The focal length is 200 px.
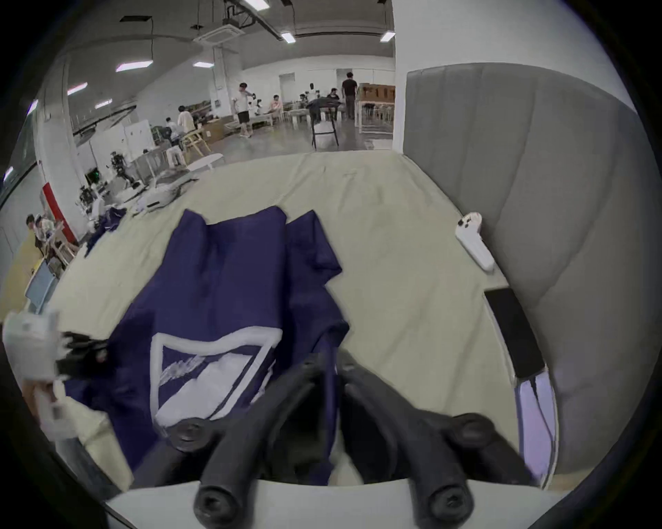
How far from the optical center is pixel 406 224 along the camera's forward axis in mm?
374

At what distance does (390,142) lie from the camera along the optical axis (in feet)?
8.918

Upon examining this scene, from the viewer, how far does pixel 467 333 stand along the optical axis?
0.212 meters

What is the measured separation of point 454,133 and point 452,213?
0.703ft

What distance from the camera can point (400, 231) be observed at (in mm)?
358

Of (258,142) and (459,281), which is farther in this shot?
(258,142)

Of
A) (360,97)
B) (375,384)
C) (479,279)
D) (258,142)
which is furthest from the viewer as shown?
(258,142)

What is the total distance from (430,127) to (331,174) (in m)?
0.361

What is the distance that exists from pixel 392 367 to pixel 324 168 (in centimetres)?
61.1

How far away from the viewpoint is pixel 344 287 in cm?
27.7

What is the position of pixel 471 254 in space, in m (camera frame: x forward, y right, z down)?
(0.305, 0.260, -0.020)

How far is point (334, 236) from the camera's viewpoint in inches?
14.01

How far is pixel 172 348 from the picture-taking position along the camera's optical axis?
0.655 ft

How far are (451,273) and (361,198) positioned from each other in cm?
27.0

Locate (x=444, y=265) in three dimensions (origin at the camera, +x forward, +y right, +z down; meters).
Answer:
(0.296, 0.191, 0.000)

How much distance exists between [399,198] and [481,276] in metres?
0.269

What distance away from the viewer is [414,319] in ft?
0.773

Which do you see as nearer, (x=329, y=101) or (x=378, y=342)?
(x=378, y=342)

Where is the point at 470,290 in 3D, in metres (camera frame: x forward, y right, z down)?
(0.257, 0.220, 0.039)

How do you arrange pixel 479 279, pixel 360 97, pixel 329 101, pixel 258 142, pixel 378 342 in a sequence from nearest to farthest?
pixel 378 342
pixel 479 279
pixel 329 101
pixel 360 97
pixel 258 142

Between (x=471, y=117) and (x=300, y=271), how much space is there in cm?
48.5

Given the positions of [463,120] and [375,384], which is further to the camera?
[463,120]

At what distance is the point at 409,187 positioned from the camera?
0.492m
